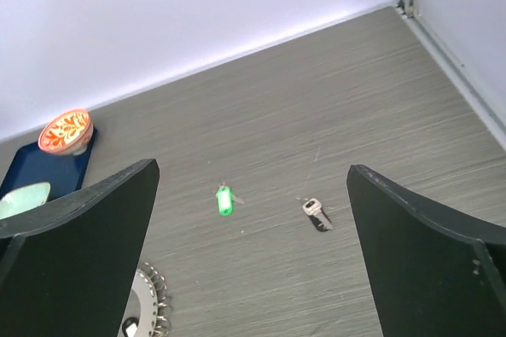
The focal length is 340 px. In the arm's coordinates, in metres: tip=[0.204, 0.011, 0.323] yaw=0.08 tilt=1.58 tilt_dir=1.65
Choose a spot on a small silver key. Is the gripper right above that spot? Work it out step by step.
Small silver key: pixel (312, 208)
Spot straight below the gripper: (345, 316)
Error right in the picture ≈ -0.022 m
Error up in the picture ≈ 0.135 m
Picture right, in the arm's axes = (cos(yaw), sin(yaw)) = (cos(0.08), sin(0.08)) = (0.997, 0.080)
Picture up, in the arm's axes = (-sin(yaw), cos(yaw)) = (-0.080, 0.997)
Move = error right × picture right + error up × picture up = -0.022 × (0.997, 0.080) + 0.135 × (-0.080, 0.997) = (-0.033, 0.133) m
New position = tip + move = (0.204, 0.011) + (-0.033, 0.133) = (0.171, 0.144) m
Length of the move = √((-0.033)² + 0.133²) = 0.137 m
Lined up (within 0.02 m)? 0.137 ≥ 0.02, so no
